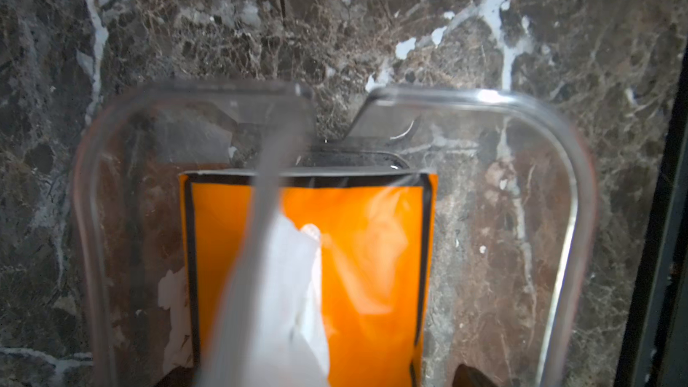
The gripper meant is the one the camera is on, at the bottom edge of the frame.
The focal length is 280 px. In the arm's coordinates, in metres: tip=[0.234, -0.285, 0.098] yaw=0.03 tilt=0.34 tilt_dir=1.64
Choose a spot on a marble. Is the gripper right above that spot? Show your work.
Marble: at (41, 44)
Spot straight below the gripper: (325, 379)
Error right in the image ≈ -0.159 m
Error up in the image ≈ 0.134 m
Image right, in the arm's axes = (cos(yaw), sin(yaw)) = (cos(0.03), sin(0.03)) = (1.000, 0.030)
Image up, in the arm's axes = (-sin(yaw), cos(yaw)) = (-0.030, 1.000)
Move = error right × image right + error up × image up = -0.159 × (1.000, 0.030) + 0.134 × (-0.030, 1.000) = (-0.163, 0.129) m
Target = tip + move = (0.234, -0.285) + (-0.163, 0.129) = (0.071, -0.156) m
Length of the move = √((-0.163)² + 0.129²) = 0.208 m
Lined up (within 0.02 m)? 0.208 ≥ 0.02, so no
